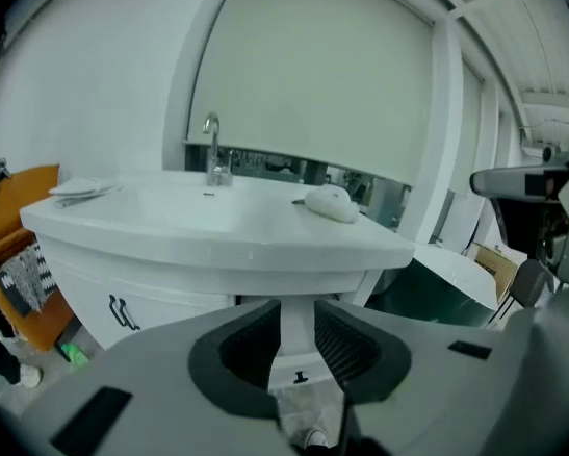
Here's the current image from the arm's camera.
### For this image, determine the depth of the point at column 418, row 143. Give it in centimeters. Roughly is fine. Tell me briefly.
Approximately 81 cm.

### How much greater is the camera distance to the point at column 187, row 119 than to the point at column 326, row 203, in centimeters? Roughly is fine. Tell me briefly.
Just about 20 cm.

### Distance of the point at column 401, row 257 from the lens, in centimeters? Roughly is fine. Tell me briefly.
26 cm or so.

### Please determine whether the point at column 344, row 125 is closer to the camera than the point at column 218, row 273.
No

